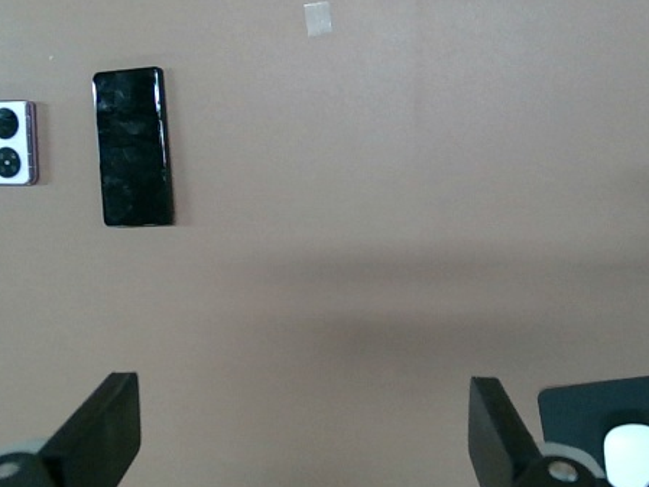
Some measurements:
What's the depth of the black flip phone located at (129, 97) in this frame? No need to be exact. Use a full sentence.
Answer: Seen from the camera, the black flip phone located at (129, 97) lies at a depth of 0.56 m.
Along whichever side is longest, how long is the black flip phone located at (129, 97)? No need to be exact. Use a full sentence.
Answer: The object referred to as the black flip phone located at (129, 97) is roughly 0.16 m long.
